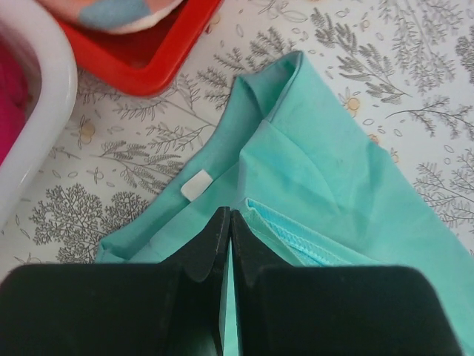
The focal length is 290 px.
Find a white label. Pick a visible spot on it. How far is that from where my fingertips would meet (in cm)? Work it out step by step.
Where the fingertips would meet: pixel (228, 216), depth ≈ 14.9 cm
White label: pixel (196, 185), depth ≈ 23.2 cm
Ahead = object depth − fingertip depth = 23.2 − 14.9 = 8.3 cm
Right of the fingertips ≈ -2.6 cm
Down from the fingertips ≈ -1.4 cm
Total distance = √(ahead² + right² + down²) = √(8.3² + (-2.6)² + (-1.4)²) = 8.8 cm
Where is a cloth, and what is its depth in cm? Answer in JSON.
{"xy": [289, 159], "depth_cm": 23.2}
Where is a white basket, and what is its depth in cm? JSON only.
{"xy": [37, 40], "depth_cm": 11.9}
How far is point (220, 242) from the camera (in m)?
0.097
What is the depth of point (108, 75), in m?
0.148
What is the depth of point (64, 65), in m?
0.121
